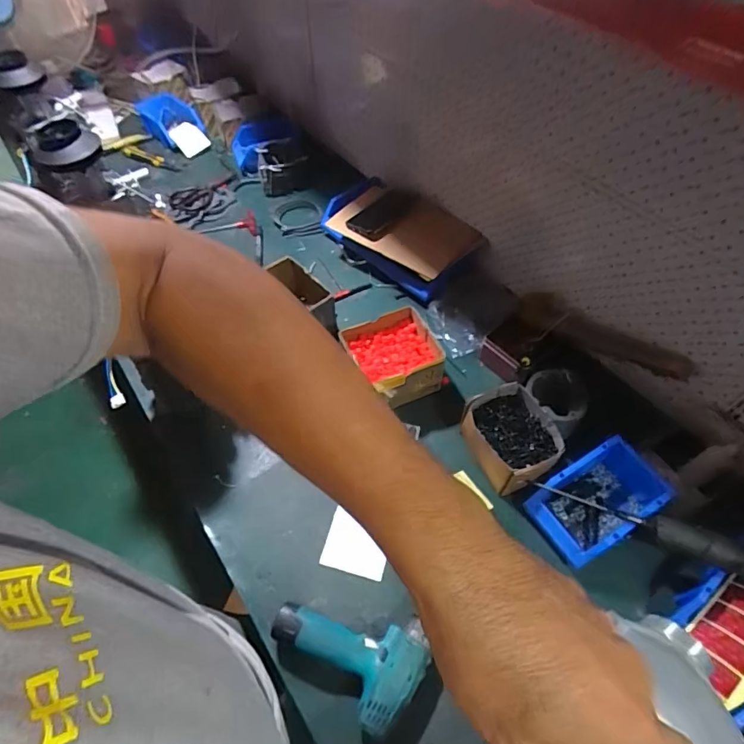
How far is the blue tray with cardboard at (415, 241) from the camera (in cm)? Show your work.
Opposite edges: (347, 191), (458, 272)
Physical size ≈ 30.1 cm
Apparent size = √((458 − 347)² + (272 − 191)²) = 137 px
Focal length ≈ 470 px
Distance from the camera = focal length × physical size / apparent size = 470 × 30.1 / 137 = 103.3 cm
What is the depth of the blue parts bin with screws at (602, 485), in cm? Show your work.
Opposite edges: (549, 542), (649, 464)
Physical size ≈ 19.4 cm
Apparent size = √((649 − 549)² + (542 − 464)²) = 127 px
Distance from the camera = focal length × physical size / apparent size = 470 × 19.4 / 127 = 71.8 cm
